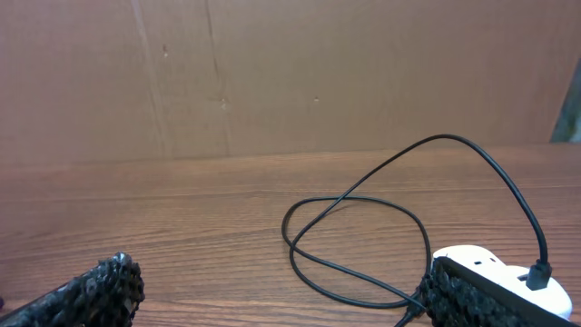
**How far off is point (438, 292) from whoever took this picture? Round it.**
9 cm.

**Please tell me the depth of point (470, 181) as seen from the camera. Round it.**
48 cm.

**Seen from the camera, which is farther off, point (333, 301) or point (521, 242)?**
Point (521, 242).

**how far away is point (333, 301) from point (454, 308)
Round it.**
24 cm.

**Judging from the image, how far is point (432, 166) from point (521, 242)? Round it.**
21 cm.

**I'm trying to tell which is farther from the camera, point (333, 282) or point (454, 308).**
Point (333, 282).

